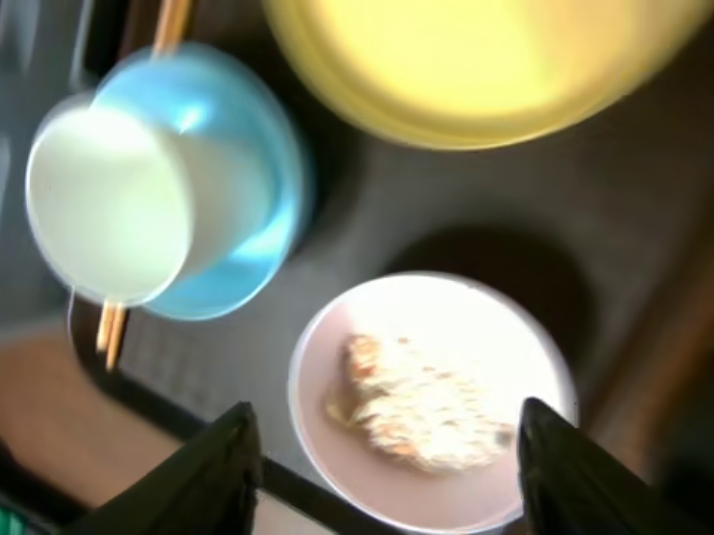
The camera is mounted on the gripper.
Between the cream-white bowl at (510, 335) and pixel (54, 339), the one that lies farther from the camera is pixel (54, 339).
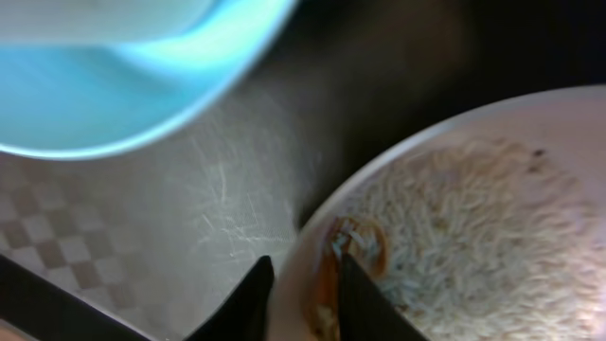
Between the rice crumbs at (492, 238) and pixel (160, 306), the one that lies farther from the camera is pixel (160, 306).
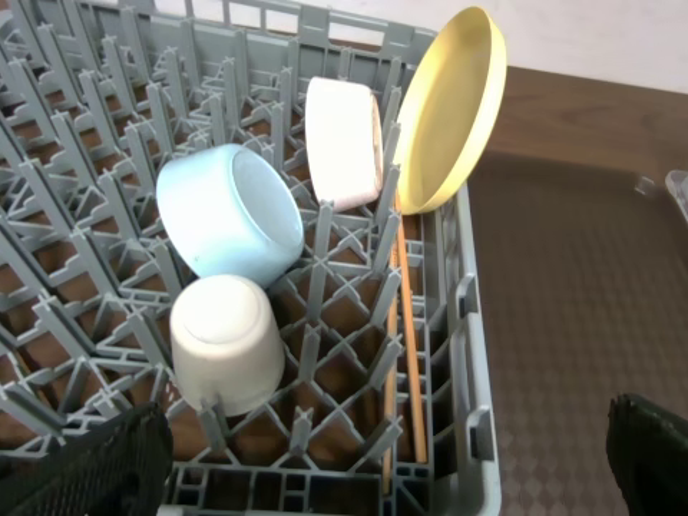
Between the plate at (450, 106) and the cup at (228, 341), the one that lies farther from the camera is the plate.
